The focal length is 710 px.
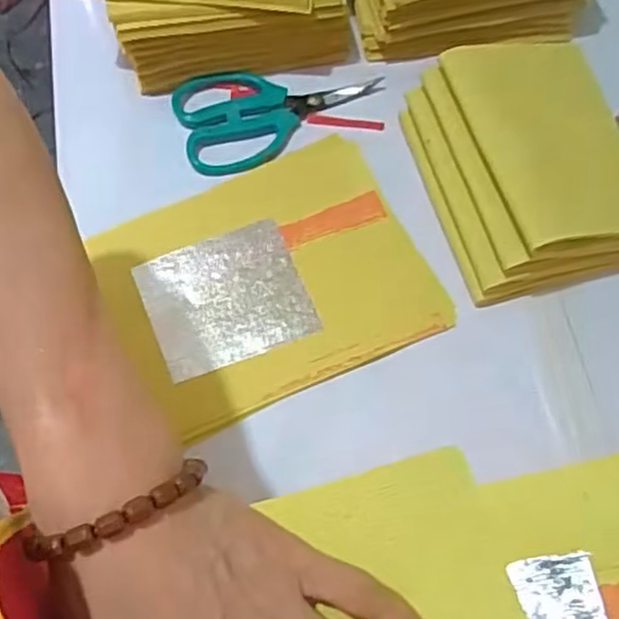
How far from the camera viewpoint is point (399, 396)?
0.461m

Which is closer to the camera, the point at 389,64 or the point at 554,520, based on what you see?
the point at 554,520

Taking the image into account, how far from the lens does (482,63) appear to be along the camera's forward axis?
511 millimetres

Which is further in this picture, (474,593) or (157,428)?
(474,593)

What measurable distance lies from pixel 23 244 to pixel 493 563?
0.209 meters

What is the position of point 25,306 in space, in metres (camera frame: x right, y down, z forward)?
(-0.093, -0.001, 0.229)

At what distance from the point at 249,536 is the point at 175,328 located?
238 millimetres

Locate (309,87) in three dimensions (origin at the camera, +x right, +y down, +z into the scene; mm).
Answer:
(-1, -169, 555)

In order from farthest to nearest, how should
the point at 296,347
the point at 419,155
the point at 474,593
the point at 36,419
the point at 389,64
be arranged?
the point at 389,64, the point at 419,155, the point at 296,347, the point at 474,593, the point at 36,419

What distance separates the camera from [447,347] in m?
0.471

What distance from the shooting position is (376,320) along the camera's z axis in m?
0.468

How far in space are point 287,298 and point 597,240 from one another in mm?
196

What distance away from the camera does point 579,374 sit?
1.589 feet

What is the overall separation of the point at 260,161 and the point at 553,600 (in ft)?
1.177

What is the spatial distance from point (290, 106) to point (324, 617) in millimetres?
397

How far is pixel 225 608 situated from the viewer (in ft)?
0.726

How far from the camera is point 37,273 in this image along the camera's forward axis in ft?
0.767

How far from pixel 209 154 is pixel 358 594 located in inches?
14.31

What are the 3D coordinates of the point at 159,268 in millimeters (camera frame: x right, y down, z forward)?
(-101, -27, 477)

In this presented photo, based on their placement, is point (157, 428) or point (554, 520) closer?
point (157, 428)

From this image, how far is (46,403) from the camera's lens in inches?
8.73

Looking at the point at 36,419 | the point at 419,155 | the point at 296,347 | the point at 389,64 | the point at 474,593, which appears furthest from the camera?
the point at 389,64

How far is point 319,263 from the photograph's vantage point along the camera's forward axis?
19.16 inches
